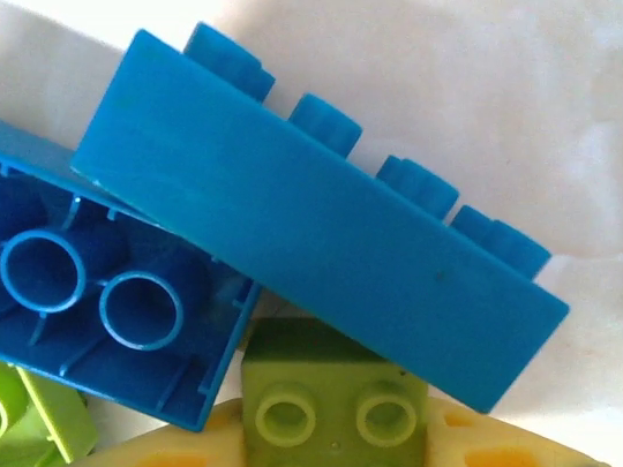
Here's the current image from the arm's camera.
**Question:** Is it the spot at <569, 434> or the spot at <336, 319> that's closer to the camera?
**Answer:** the spot at <336, 319>

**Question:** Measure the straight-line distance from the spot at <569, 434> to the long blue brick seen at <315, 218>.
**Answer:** ~82 millimetres

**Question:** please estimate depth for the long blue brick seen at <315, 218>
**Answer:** ~55 millimetres

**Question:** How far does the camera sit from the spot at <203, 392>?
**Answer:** ~71 millimetres

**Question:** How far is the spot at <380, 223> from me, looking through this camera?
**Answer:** ~55 millimetres

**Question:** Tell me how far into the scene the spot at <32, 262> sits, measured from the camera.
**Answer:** ~74 millimetres

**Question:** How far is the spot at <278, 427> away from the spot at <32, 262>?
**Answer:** ~48 millimetres

